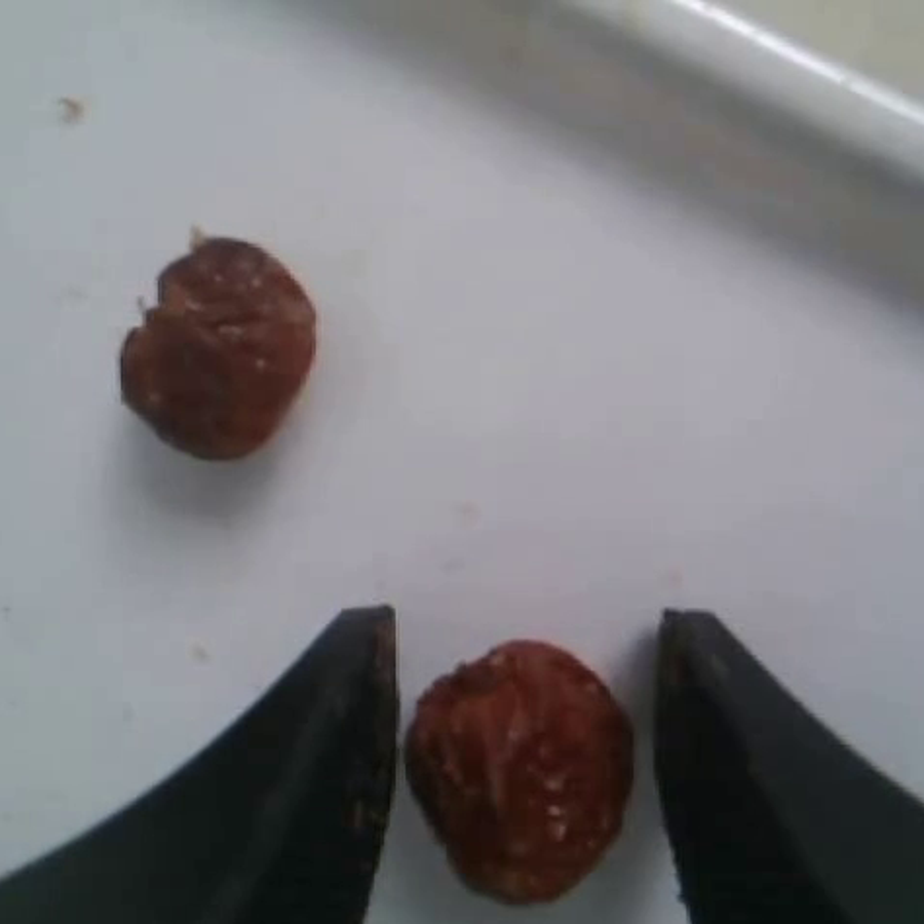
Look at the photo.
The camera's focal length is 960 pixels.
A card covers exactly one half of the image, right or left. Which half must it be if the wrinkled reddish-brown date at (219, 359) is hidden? left
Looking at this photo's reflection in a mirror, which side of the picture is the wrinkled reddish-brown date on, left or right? right
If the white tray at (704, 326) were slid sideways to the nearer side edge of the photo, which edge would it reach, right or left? right
